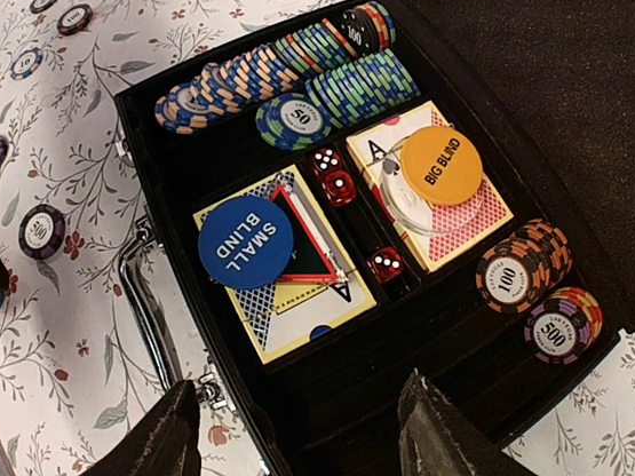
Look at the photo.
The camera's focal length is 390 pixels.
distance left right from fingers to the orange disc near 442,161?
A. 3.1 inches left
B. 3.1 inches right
B
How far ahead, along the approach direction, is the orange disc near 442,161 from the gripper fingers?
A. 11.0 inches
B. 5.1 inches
B
